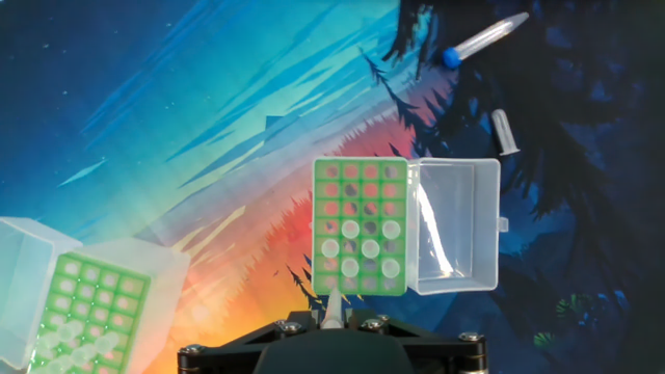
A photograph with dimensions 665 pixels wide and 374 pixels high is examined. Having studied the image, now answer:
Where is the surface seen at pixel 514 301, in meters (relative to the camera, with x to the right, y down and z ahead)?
(0.214, 0.130, 0.565)

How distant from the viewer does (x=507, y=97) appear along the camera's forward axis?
0.553 metres

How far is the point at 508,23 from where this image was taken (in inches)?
21.41

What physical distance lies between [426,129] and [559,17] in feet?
0.657

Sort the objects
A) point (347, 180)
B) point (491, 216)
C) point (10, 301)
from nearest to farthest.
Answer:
point (347, 180)
point (491, 216)
point (10, 301)

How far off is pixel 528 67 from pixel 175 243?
46.7 cm

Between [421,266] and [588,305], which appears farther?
[588,305]

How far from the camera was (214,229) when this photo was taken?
1.847ft

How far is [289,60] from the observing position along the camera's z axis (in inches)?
21.76

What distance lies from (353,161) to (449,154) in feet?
0.588

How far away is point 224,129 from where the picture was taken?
55.7 cm

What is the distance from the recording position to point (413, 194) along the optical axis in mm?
426

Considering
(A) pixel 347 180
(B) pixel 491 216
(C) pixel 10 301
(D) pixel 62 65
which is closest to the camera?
(A) pixel 347 180

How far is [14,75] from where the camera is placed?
1.822 feet

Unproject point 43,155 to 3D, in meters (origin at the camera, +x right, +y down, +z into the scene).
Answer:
(-0.349, -0.046, 0.559)

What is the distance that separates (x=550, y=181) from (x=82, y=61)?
570 millimetres

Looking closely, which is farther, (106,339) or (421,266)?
(421,266)

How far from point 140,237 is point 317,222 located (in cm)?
25.9

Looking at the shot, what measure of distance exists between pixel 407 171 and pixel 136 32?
36.7 centimetres

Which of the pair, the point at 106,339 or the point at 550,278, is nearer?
the point at 106,339

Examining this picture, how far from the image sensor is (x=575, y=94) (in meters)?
0.553

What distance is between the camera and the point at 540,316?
566mm

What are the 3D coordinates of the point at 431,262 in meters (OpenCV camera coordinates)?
(0.107, 0.077, 0.527)
